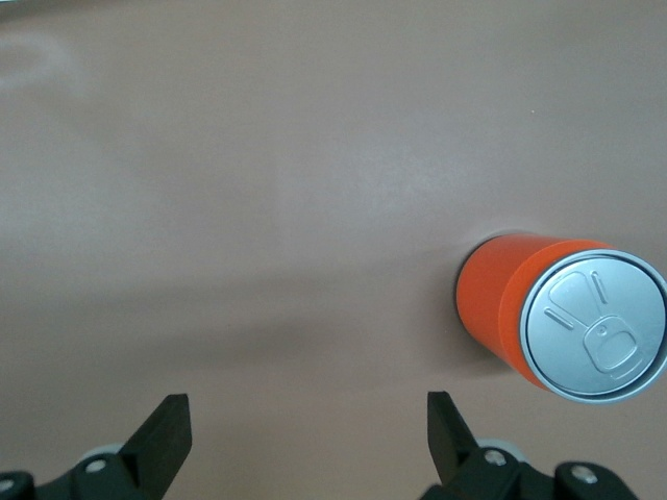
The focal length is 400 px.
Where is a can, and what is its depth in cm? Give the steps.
Pixel: (570, 311)
Opposite edges: (555, 392), (569, 240)
Size in pixels = √((569 − 555)² + (392 − 240)²) = 153 px
Real size ≈ 16.4 cm
Distance from the camera = focal length × real size ÷ size in pixels = 400 × 16.4 ÷ 153 = 42.9 cm
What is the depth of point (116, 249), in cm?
60.8
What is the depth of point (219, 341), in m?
0.621
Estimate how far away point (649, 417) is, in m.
0.629
